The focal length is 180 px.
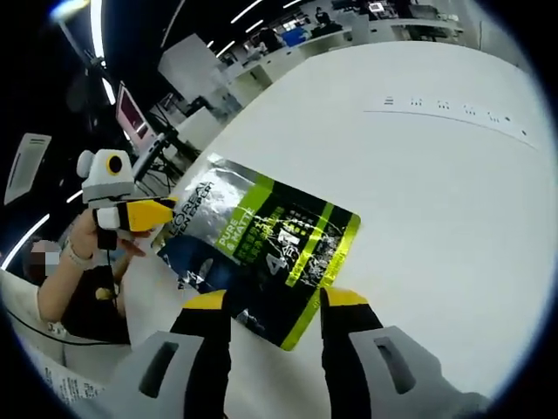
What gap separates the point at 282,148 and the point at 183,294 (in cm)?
24.6

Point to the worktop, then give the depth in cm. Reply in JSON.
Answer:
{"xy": [418, 191], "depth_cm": 11.7}

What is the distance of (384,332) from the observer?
48mm

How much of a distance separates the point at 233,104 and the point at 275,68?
1639 mm

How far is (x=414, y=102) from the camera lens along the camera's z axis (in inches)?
6.51

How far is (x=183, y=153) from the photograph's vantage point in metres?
0.666

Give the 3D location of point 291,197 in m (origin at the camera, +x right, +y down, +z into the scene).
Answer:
(0.013, -0.010, 0.152)

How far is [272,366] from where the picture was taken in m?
0.103

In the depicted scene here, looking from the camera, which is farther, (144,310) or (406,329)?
(144,310)

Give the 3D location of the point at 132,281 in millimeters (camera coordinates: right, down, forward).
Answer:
(-370, 183, 341)

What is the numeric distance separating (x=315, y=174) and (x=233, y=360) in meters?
0.201

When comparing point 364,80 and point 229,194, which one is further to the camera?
point 364,80

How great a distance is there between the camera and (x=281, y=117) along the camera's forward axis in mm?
335

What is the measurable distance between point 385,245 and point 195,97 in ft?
14.741

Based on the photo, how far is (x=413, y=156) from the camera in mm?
134

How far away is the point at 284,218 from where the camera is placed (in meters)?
0.147

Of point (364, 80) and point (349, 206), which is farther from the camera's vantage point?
point (364, 80)

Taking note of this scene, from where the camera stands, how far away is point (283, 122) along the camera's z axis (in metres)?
0.313
